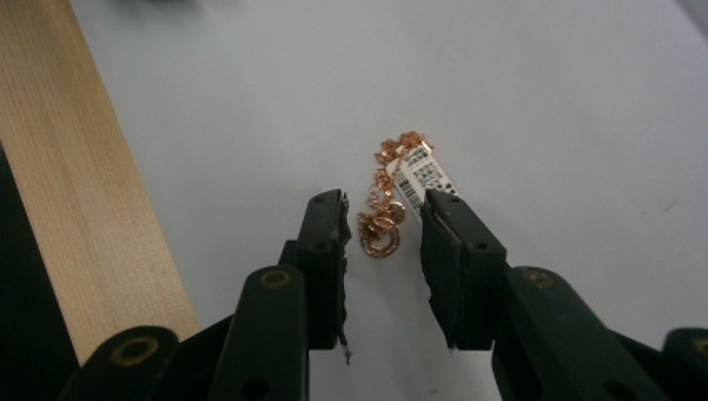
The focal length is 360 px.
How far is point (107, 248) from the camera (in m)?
0.14
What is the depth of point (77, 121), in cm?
14.7
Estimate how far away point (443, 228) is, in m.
0.08
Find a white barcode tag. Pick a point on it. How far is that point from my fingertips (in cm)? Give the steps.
Where the fingertips would meet: at (382, 221), depth ≈ 11.2 cm
White barcode tag: at (421, 176), depth ≈ 12.0 cm
Forward = object depth - fingertip depth = 12.0 - 11.2 = 0.8 cm
Right of the fingertips ≈ 1.4 cm
Down from the fingertips ≈ -1.4 cm
Distance = √(forward² + right² + down²) = √(0.8² + 1.4² + (-1.4)²) = 2.1 cm
